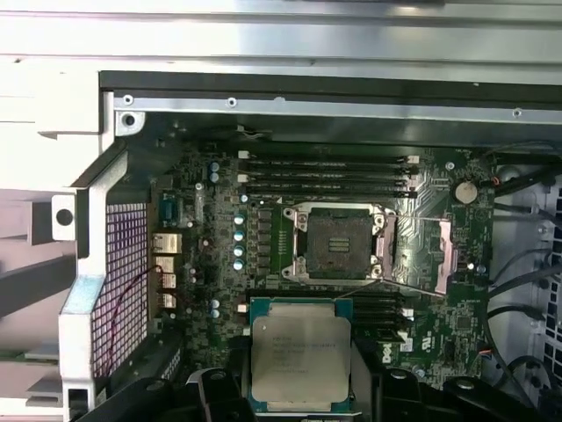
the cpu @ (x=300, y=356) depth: 152 mm
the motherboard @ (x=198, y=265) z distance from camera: 325 mm
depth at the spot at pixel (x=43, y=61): 331 mm
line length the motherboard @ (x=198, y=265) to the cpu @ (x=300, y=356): 194 mm
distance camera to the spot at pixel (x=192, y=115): 178 mm
